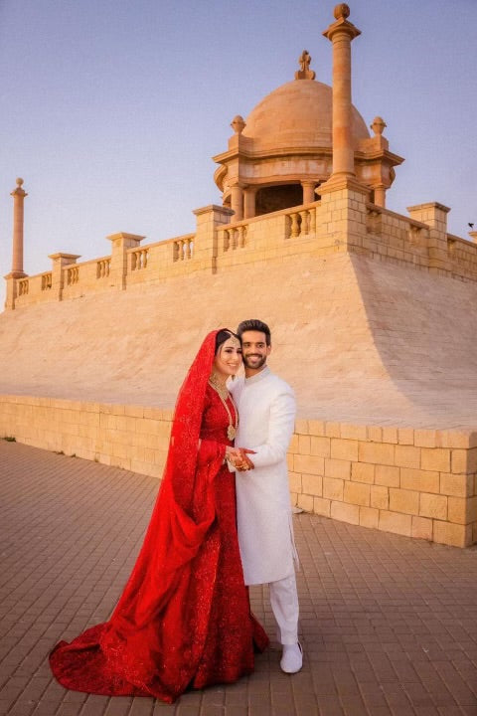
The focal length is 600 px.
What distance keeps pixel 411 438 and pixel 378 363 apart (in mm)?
4745

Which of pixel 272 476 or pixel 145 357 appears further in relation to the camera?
pixel 145 357

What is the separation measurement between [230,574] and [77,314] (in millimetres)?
18035

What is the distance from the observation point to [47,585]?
4.55 metres

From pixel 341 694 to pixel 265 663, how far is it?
0.49 m

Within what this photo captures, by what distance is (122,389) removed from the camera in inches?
518

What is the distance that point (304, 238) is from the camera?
13852mm

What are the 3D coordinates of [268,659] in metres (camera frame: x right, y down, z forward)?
(0.17, 1.69, 3.35)

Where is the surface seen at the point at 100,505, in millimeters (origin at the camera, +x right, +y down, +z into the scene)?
(-1630, 1747, 7070)

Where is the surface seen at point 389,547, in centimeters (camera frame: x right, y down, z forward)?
(134, 168, 530)

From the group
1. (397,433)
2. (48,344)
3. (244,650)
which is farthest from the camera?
(48,344)

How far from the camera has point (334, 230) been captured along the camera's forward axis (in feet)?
42.9

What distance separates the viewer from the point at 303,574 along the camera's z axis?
186 inches

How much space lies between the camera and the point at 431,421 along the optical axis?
21.3ft

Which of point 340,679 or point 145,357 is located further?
point 145,357

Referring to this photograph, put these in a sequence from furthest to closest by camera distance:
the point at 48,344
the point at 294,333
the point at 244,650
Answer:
the point at 48,344
the point at 294,333
the point at 244,650

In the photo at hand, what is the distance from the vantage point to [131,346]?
15.9 m

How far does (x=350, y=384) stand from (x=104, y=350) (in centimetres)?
887

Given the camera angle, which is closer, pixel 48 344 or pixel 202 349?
pixel 202 349

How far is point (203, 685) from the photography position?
301 centimetres

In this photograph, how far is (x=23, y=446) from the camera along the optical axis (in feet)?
38.4

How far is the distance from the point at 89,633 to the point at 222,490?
119 centimetres

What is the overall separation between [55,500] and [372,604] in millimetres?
4490
